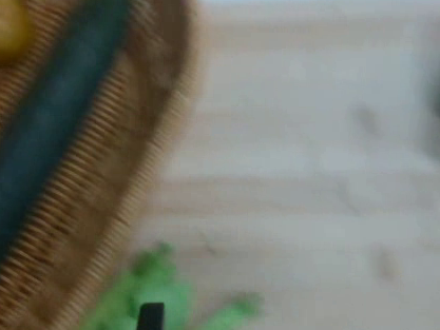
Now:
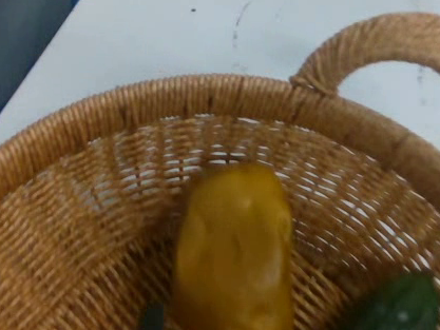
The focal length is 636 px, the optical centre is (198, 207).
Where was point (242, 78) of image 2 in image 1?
out of view
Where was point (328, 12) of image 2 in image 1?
out of view
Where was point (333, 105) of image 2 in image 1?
out of view
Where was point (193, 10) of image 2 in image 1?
out of view
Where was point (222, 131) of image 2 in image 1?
out of view
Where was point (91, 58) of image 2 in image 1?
out of view
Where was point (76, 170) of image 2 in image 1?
out of view
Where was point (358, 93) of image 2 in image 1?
out of view
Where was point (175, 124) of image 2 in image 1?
out of view
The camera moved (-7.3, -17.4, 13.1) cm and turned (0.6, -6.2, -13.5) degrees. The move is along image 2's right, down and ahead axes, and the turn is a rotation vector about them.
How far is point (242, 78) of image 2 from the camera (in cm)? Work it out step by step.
Match in image 1: out of view, so can't triangulate
Estimated depth ≈ 28.5 cm
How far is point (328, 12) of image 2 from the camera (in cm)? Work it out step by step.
Match in image 1: out of view, so can't triangulate
Estimated depth ≈ 41.2 cm
